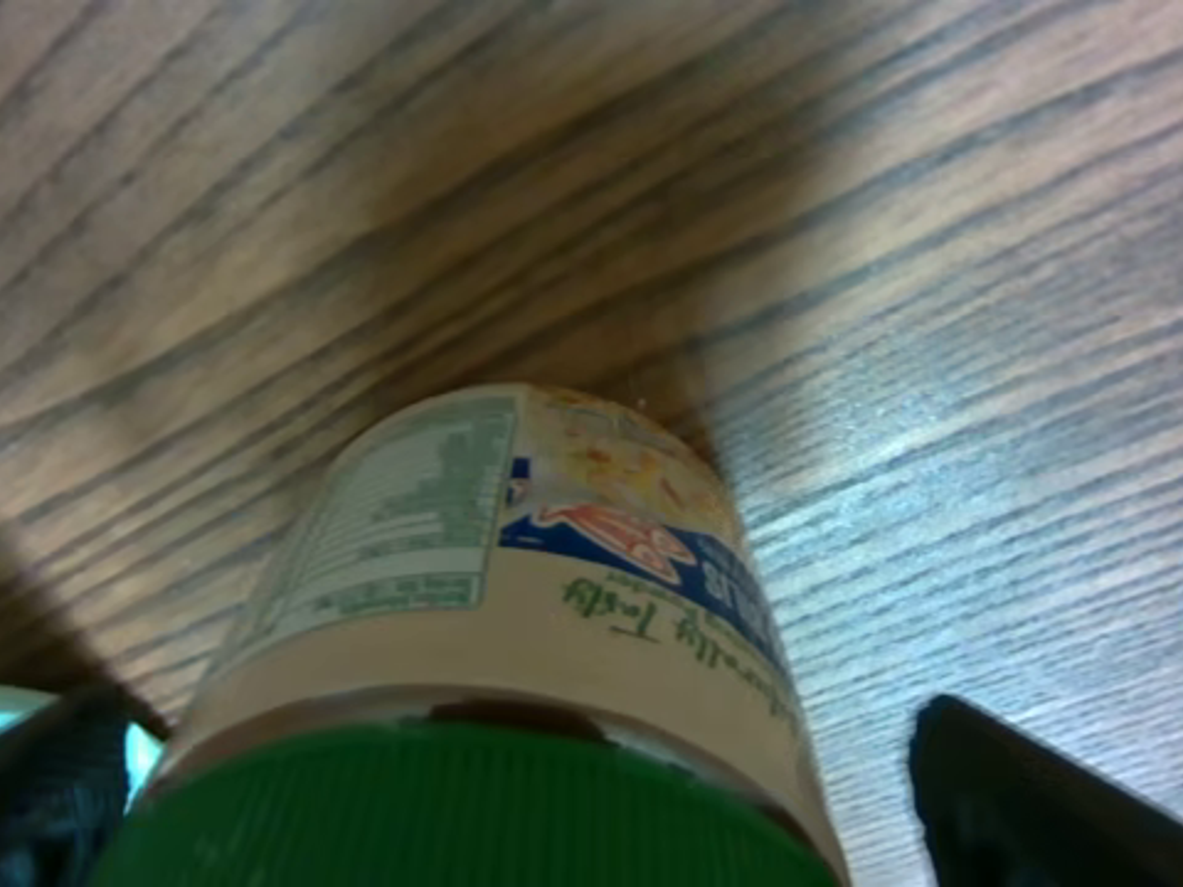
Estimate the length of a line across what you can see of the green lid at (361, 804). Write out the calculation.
True span ≈ 4.2 cm
Opposite edges: (149, 804), (745, 804)
Apparent span = 745 - 149 = 596 px
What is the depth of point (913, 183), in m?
0.096
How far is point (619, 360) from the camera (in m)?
0.109
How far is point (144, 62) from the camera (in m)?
0.095
